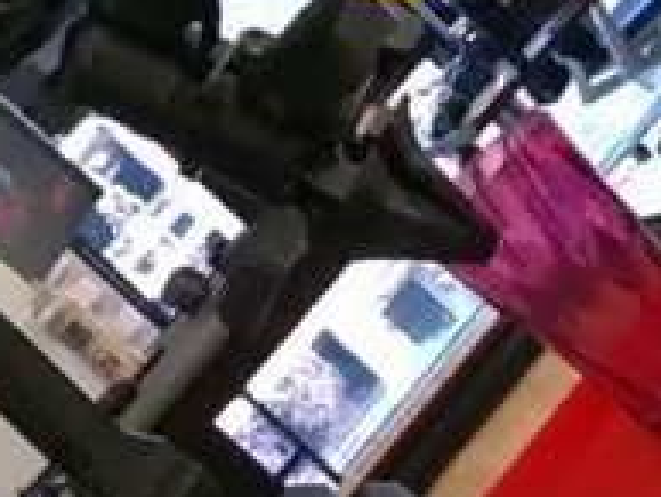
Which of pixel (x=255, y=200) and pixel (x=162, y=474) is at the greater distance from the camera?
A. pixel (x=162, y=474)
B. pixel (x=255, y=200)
A. pixel (x=162, y=474)

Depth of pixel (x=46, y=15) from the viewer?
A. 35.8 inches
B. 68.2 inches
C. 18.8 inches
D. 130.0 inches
C. 18.8 inches

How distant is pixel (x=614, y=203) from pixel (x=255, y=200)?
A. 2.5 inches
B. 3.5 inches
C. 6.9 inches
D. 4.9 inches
C. 6.9 inches

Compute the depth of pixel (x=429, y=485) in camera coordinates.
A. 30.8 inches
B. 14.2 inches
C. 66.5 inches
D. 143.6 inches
A. 30.8 inches

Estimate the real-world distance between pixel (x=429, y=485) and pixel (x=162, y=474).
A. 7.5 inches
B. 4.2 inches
A. 7.5 inches

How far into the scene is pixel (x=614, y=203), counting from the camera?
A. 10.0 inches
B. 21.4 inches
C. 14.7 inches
B. 21.4 inches

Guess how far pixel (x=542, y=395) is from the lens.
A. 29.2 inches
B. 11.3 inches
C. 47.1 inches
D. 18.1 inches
A. 29.2 inches

